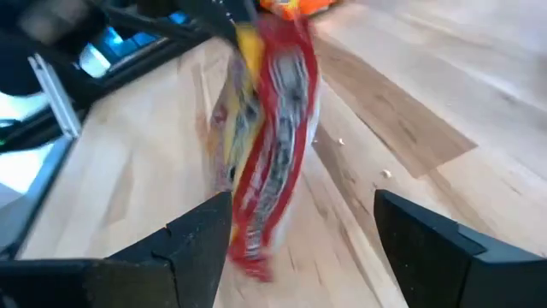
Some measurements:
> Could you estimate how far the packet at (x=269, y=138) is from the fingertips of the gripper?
approximately 33 mm
